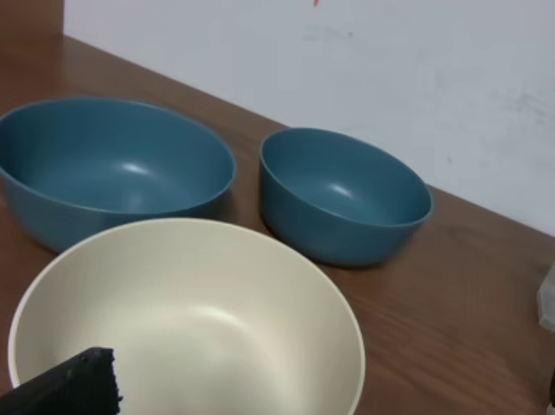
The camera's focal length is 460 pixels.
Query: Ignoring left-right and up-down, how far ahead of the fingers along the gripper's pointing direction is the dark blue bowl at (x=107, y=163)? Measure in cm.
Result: 30.7
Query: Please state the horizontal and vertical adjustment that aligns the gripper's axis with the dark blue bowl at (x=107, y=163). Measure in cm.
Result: left by 19.3 and down by 7.0
